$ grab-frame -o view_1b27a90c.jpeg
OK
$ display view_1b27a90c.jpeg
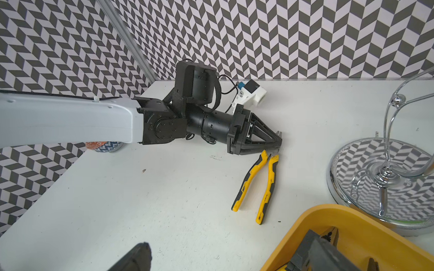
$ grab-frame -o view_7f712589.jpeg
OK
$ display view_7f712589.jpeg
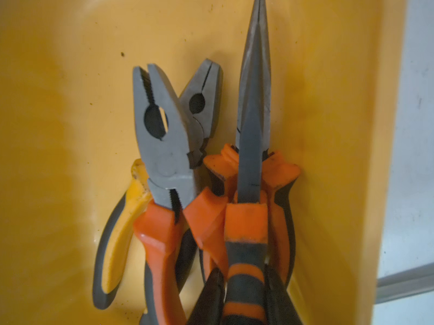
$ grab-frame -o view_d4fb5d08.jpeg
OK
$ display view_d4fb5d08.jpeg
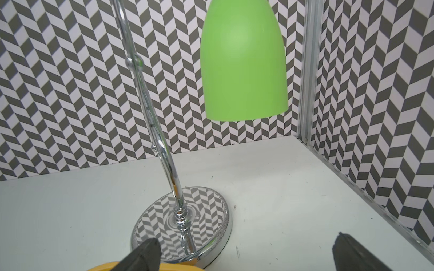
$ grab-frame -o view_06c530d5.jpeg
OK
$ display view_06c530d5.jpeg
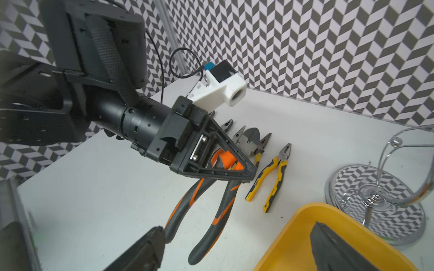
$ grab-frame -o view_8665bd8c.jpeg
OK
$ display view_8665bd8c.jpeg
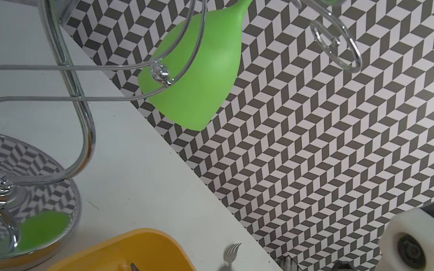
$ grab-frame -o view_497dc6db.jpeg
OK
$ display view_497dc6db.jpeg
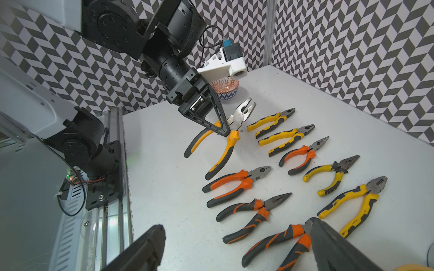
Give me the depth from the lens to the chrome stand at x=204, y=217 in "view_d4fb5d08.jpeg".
26.1 cm
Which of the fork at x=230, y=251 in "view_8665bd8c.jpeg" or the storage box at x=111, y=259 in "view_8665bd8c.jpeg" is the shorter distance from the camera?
the storage box
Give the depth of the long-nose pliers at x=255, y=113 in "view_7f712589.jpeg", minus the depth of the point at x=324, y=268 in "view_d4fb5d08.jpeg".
-11.5 cm
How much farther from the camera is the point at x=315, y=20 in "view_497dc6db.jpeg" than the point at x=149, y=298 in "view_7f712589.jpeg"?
44.3 cm
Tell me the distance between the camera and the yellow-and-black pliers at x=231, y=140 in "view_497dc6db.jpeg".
25.2 cm
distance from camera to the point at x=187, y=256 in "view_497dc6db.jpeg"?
25.9 cm
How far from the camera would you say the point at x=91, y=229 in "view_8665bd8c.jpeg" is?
33.0 cm
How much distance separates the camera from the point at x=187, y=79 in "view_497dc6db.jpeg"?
24.0 cm
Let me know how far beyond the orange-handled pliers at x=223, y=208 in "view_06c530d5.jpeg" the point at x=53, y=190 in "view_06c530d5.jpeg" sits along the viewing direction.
29.0 cm
